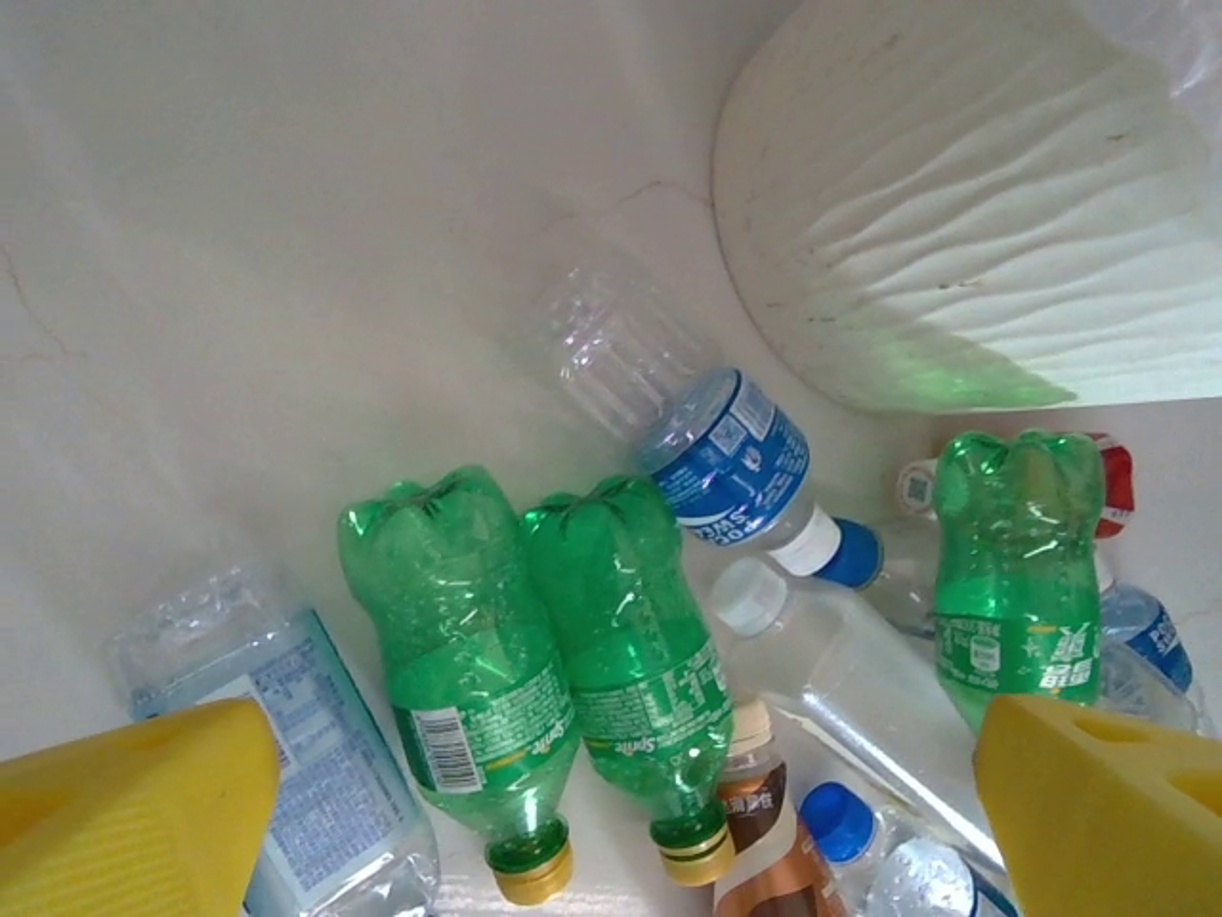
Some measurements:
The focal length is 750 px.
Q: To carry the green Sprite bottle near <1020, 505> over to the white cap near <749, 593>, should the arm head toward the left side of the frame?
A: yes
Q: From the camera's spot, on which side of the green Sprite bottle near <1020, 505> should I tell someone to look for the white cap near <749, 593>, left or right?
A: left
